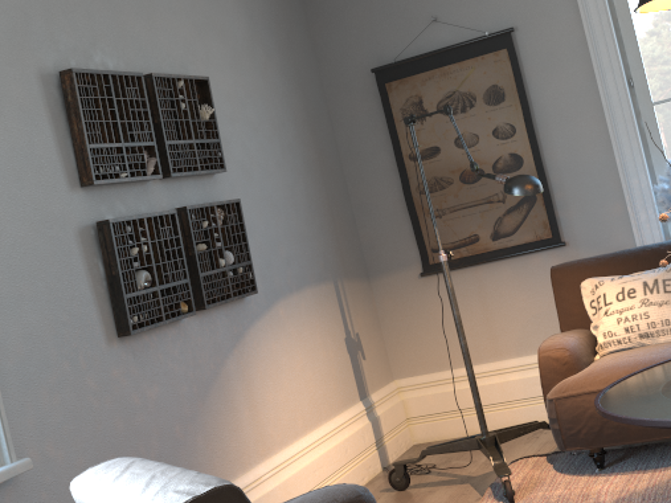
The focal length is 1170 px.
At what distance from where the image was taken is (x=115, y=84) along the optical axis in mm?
4338

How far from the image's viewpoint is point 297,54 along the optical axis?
241 inches

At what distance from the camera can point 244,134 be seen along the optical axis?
17.6 ft

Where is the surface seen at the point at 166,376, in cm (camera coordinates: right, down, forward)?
(-63, 46, 436)

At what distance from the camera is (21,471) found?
3.43 metres

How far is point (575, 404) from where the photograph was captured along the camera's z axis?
469 centimetres

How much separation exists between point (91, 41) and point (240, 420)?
1615 millimetres

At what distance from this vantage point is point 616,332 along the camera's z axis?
198 inches

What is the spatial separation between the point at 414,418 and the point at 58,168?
2938mm

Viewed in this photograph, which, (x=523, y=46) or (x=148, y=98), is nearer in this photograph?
(x=148, y=98)

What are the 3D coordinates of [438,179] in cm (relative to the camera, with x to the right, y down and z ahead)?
(54, -38, 613)

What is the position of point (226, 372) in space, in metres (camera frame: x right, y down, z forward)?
(-0.44, 0.49, 4.77)

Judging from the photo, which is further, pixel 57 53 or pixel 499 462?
pixel 499 462

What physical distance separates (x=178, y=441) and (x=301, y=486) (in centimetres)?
89

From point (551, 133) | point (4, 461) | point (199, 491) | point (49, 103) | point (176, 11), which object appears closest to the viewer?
point (199, 491)

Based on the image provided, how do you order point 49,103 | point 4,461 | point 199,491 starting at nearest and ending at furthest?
point 199,491, point 4,461, point 49,103

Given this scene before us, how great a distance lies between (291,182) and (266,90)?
460 millimetres

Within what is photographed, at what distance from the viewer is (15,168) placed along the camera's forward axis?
12.5ft

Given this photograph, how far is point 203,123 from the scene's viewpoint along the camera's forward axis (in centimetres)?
489

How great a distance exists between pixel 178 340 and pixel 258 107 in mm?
1510

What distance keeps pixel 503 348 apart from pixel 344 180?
124 centimetres

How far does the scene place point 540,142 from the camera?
19.5ft

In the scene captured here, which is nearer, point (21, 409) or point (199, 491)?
point (199, 491)
